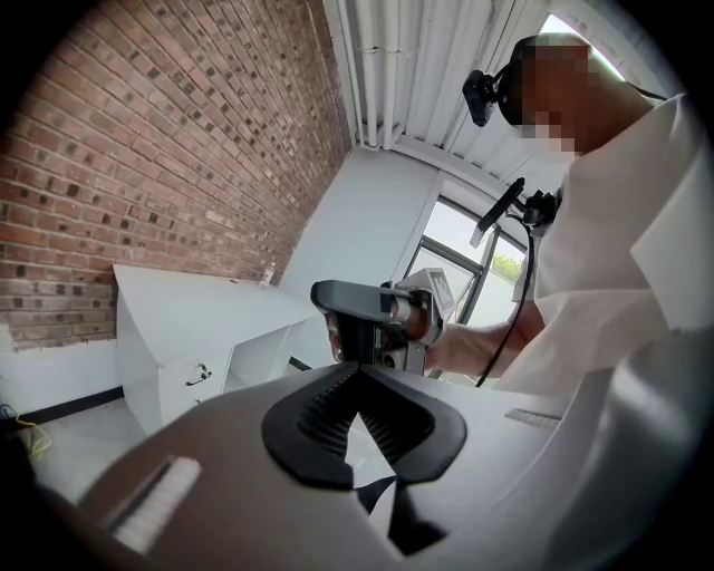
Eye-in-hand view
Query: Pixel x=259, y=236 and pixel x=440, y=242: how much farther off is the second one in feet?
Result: 2.5
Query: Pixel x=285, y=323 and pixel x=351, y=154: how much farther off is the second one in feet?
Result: 3.0
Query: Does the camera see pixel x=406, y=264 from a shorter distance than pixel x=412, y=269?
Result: Yes
